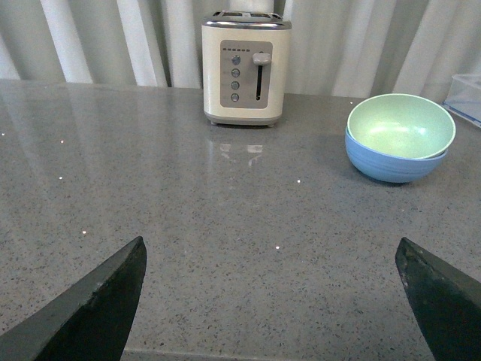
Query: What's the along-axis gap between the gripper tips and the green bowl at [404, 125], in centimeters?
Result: roughly 36.6 centimeters
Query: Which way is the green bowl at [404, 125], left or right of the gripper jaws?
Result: right
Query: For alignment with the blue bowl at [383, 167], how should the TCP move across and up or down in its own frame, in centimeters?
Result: right 17.6 centimeters; down 10.3 centimeters
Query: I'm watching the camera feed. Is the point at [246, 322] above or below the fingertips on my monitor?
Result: below
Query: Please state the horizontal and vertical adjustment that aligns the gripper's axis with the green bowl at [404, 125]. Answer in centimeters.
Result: right 24.6 centimeters; down 8.2 centimeters
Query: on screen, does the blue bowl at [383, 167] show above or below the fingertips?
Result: above
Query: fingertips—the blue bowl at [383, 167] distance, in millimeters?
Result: roughly 336 millimeters
